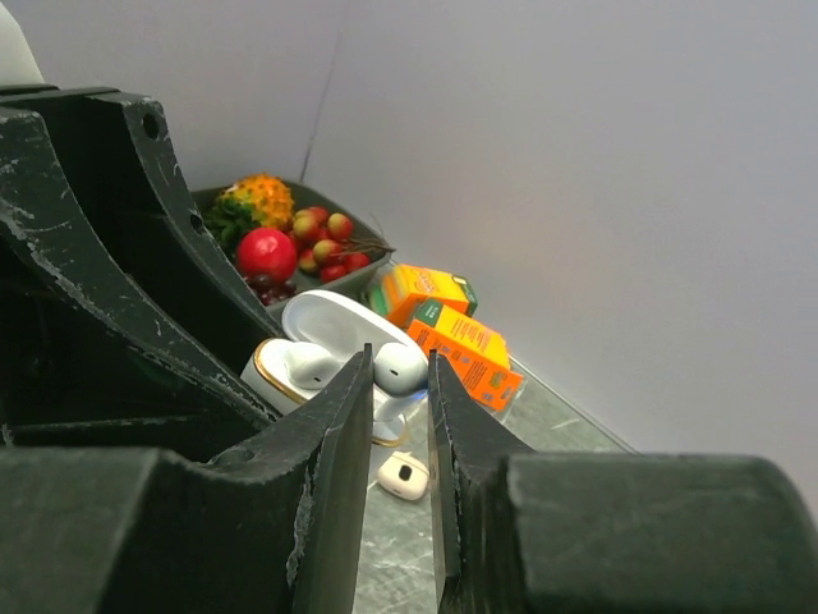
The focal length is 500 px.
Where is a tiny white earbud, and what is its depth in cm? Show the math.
Pixel: (311, 365)
Edge pixels: (292, 382), (323, 348)
Apparent span = √((323 - 292)² + (382 - 348)²) = 46 px
True span ≈ 1.4 cm
Depth = focal length · true span / apparent span = 500 · 1.4 / 46 = 15.2 cm
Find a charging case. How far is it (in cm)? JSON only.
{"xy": [325, 319], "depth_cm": 16.4}
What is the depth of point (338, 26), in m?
0.829
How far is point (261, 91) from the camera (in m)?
0.788
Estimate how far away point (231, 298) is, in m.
0.162
